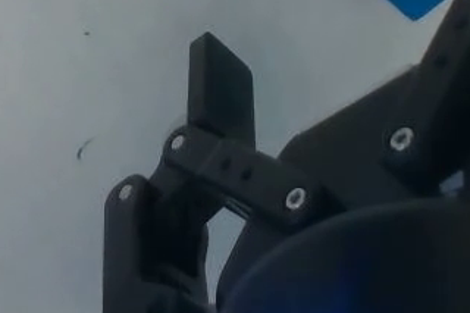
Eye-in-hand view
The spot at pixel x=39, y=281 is 0.0 cm above the table.
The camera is 31.3 cm above the table.
